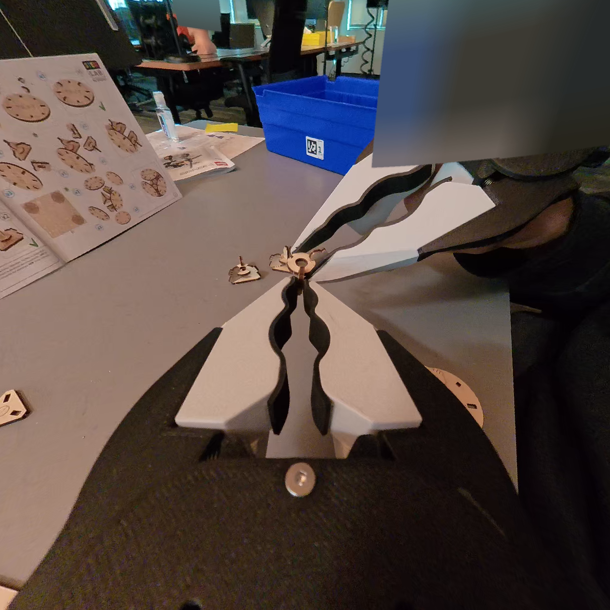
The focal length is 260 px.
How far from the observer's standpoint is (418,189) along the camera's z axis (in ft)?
0.57

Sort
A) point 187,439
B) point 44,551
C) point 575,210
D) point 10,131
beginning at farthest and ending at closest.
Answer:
point 10,131 → point 575,210 → point 44,551 → point 187,439

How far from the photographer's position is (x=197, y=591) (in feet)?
0.12

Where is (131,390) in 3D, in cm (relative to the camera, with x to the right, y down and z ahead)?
(-12.8, 6.3, 18.8)

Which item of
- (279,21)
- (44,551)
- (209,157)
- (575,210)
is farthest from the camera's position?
(279,21)

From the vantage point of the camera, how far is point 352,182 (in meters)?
0.15

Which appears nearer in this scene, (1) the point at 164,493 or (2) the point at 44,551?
(1) the point at 164,493

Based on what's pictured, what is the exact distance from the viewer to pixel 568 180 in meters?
0.12

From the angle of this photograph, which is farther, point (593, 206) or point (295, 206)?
point (295, 206)

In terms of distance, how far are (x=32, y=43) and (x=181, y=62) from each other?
2045 millimetres

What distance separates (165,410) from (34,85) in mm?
391

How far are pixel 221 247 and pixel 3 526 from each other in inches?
10.22

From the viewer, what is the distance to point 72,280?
0.880 feet

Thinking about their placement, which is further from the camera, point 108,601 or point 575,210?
point 575,210

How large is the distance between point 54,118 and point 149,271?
0.616 ft

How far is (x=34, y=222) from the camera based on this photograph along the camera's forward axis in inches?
10.39

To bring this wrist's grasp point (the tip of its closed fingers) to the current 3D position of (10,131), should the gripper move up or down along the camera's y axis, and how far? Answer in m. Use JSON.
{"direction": "up", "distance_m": 0.153}

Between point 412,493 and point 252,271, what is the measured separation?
9.34 inches

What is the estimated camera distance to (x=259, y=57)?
208.9cm

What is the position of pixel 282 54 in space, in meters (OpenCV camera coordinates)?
(-0.162, -1.815, 1.857)

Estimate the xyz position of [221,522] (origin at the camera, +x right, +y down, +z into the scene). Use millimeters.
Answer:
(-15, 38, 45)

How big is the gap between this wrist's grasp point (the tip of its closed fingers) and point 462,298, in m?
0.18

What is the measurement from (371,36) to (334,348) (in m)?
5.93

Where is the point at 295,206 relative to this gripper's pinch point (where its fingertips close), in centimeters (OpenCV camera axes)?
(-1.3, -13.0, 22.2)

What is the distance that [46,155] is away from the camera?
10.50 inches

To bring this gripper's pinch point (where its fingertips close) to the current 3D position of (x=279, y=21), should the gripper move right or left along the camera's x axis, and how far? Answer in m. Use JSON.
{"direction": "left", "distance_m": 0.165}

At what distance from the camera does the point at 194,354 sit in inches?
3.30
